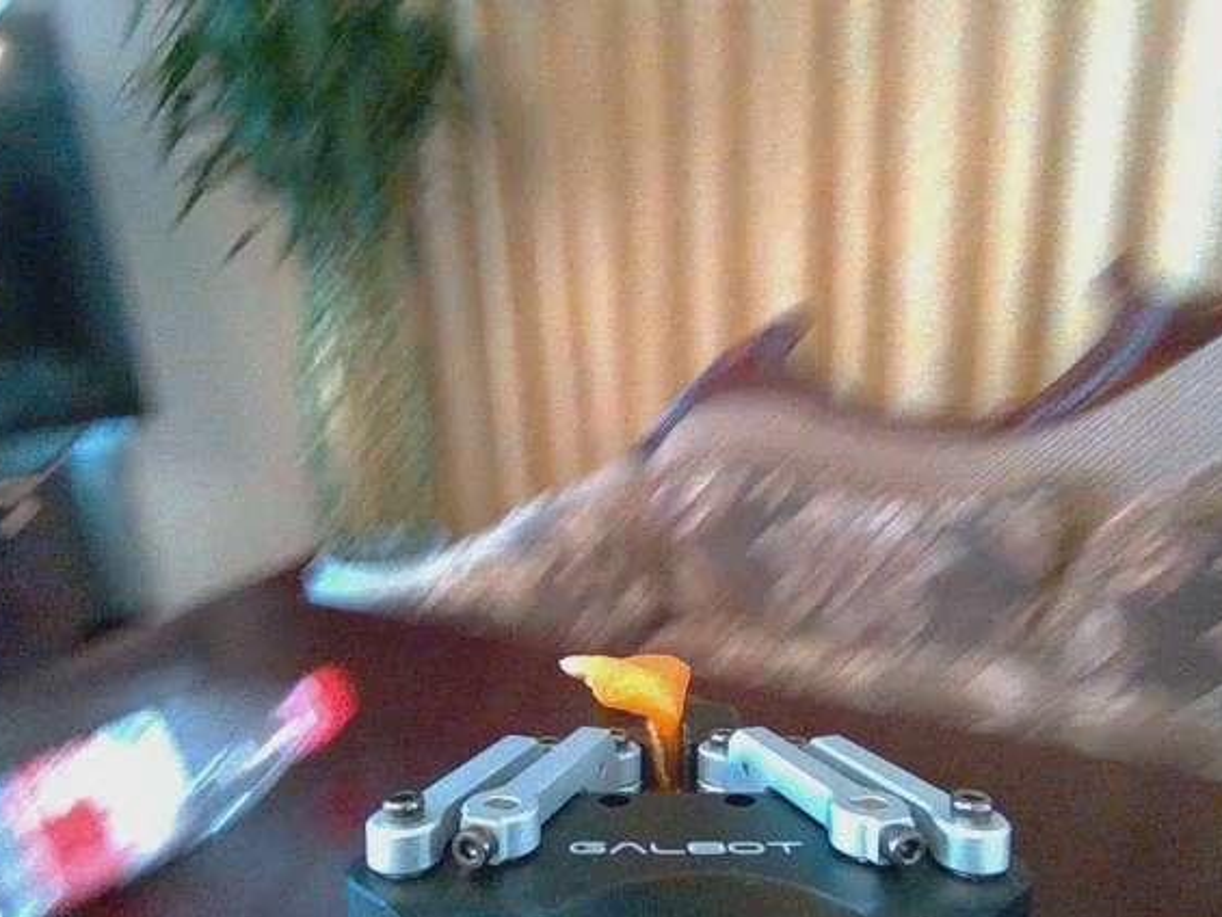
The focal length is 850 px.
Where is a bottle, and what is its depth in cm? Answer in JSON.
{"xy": [59, 831], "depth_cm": 34.6}
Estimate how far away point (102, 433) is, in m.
2.386
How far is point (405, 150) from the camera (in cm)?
188.2
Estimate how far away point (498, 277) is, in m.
2.529
